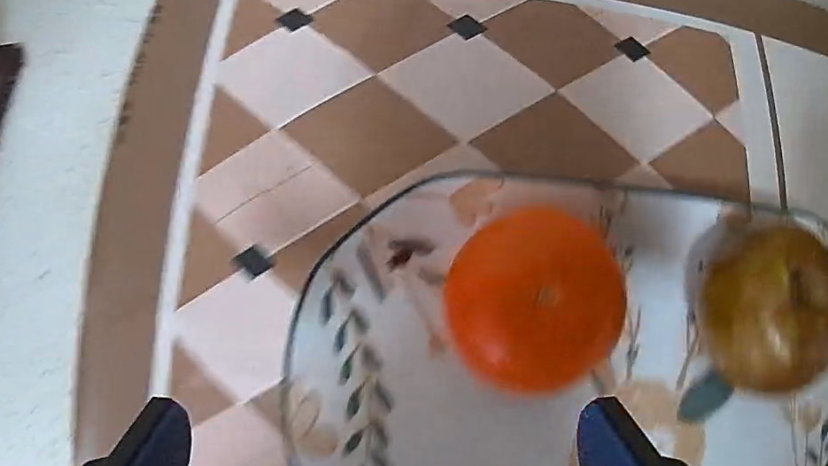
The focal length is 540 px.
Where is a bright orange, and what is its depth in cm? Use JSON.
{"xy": [537, 303], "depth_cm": 16.2}
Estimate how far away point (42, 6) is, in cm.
26.7
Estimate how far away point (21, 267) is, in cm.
23.7
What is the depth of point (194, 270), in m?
0.230
